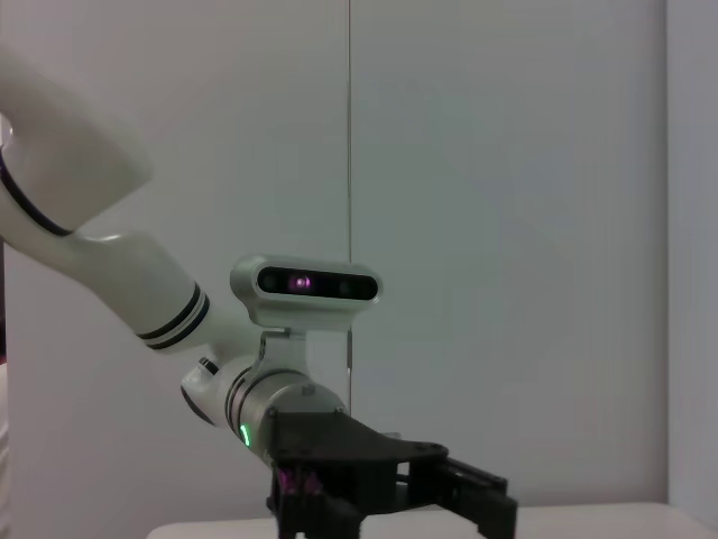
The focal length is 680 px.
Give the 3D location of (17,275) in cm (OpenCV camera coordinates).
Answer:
(-35.0, 0.4, 68.8)

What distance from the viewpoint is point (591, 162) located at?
0.743 meters

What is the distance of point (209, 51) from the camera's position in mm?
690

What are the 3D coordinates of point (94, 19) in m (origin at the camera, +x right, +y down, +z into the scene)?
(-0.268, -0.248, 0.676)

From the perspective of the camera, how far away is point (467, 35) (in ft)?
2.363

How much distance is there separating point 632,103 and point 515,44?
0.475ft

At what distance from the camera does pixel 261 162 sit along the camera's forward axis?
0.700 meters

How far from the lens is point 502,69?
72.6 cm

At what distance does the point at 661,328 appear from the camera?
29.84 inches

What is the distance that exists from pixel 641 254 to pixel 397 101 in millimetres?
315

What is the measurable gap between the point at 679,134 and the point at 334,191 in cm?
37.5

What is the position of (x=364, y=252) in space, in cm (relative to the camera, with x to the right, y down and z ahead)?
(-0.3, -2.1, 71.6)

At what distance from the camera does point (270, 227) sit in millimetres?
705

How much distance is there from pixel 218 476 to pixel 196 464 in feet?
0.084

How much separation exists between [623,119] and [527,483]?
411mm

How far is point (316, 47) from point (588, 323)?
414mm

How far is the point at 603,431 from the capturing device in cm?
75.8

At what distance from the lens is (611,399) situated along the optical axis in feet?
2.483
